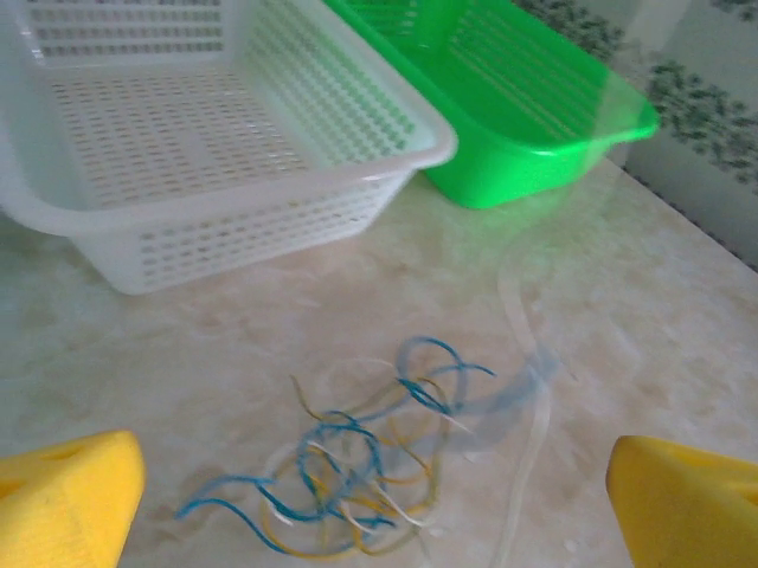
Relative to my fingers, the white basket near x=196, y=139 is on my left.
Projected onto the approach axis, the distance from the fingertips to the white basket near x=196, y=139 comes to 35.0 centimeters.
